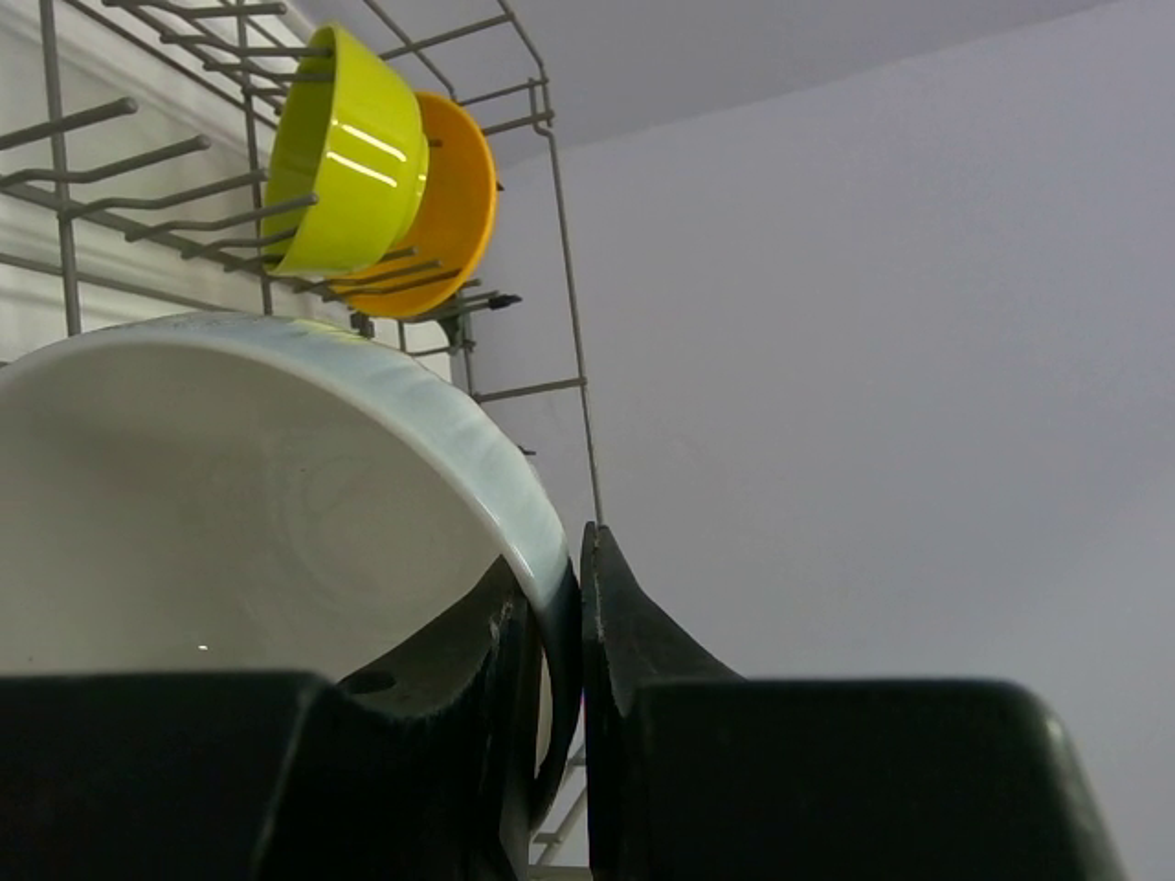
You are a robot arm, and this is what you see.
What is the distance between the camera and the lime green bowl at (349, 145)? No need to be exact.
=> 0.30 meters.
What is the distance between the camera and the dish rack at (239, 59)? No need to be exact.
=> 0.39 meters.
What is the distance between the camera and the white bowl at (239, 490)? No need to be exact.
=> 0.16 meters.
What is the distance between the camera and the orange-yellow bowl at (450, 230)? No need to be exact.
=> 0.39 meters.
width of the lime green bowl at (349, 145)? No need to be exact.
=> 0.07 meters.
Need the lime green bowl at (349, 145)'s length. No need to be exact.
=> 0.10 meters.
how far is the orange-yellow bowl at (450, 230) from the dish rack at (239, 59) in real life
No need to be exact.
=> 0.15 meters.
